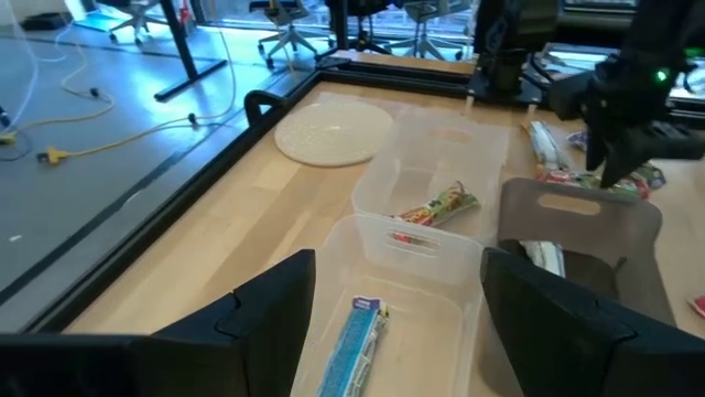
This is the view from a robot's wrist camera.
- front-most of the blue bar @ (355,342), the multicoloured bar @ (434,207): the blue bar
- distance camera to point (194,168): 2189 mm
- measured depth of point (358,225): 352 mm
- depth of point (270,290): 76 mm
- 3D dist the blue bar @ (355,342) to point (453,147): 292 mm
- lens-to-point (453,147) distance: 480 mm
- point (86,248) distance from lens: 1720 mm
